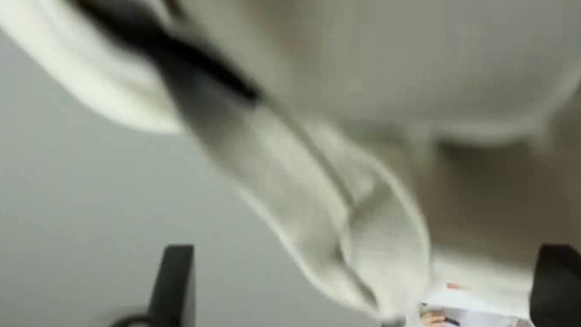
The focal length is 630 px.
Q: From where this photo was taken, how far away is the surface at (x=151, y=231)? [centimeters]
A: 78.1 centimeters
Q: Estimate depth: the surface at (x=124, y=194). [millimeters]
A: 793 millimeters
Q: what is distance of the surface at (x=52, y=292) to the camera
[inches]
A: 33.3 inches
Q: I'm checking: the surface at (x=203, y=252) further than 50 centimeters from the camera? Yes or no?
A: yes
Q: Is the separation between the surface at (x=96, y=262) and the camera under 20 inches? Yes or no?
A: no
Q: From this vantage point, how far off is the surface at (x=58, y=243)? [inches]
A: 32.9 inches
